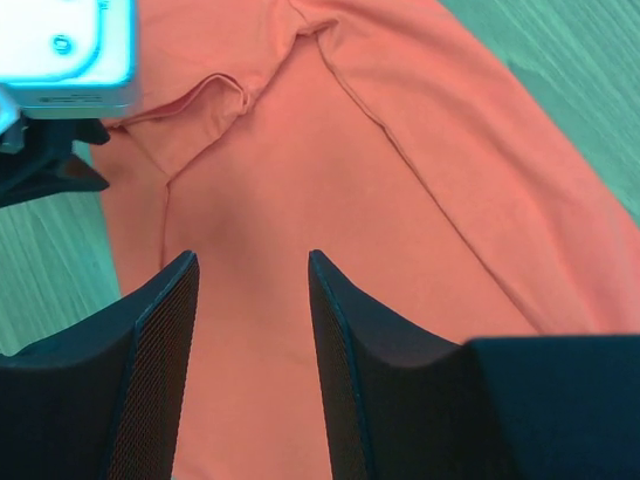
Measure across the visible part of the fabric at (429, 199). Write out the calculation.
True size ≈ 34.6 cm
Edge pixels: (103, 199), (614, 199)
Size in the image = 614 − 103 = 511 px
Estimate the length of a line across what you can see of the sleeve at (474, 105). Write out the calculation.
True size ≈ 9.1 cm
Edge pixels: (406, 161), (512, 76)
Size in the image = √((512 − 406)² + (161 − 76)²) = 136 px
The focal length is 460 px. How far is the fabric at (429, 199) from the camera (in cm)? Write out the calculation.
Distance = focal length × true size ÷ size in the image = 460 × 34.6 ÷ 511 = 31.1 cm
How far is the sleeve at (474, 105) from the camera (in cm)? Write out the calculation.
Distance = focal length × true size ÷ size in the image = 460 × 9.1 ÷ 136 = 30.8 cm
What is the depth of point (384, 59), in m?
0.330
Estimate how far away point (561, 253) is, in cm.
29.4
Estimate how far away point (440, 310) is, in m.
0.299
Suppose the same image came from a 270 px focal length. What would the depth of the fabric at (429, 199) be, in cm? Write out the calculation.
Distance = focal length × true size ÷ size in the image = 270 × 34.6 ÷ 511 = 18.3 cm
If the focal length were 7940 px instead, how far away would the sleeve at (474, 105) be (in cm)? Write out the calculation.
Distance = focal length × true size ÷ size in the image = 7940 × 9.1 ÷ 136 = 531.3 cm
